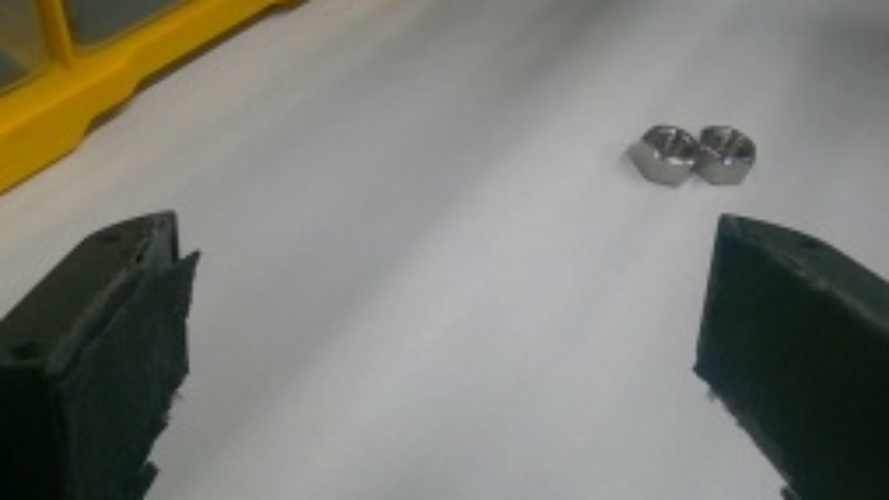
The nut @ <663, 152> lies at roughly 28 centimeters from the camera.
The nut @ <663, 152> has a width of 2 centimeters.
